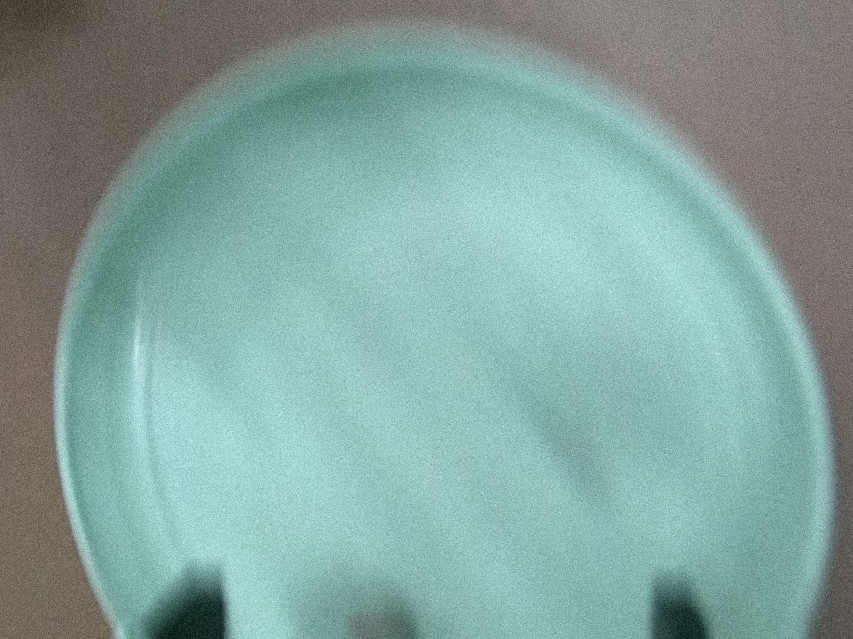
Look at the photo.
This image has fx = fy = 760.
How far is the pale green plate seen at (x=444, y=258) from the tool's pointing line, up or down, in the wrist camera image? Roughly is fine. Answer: 0.08 m up
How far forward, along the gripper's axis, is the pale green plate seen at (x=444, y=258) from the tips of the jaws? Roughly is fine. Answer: ~0.04 m
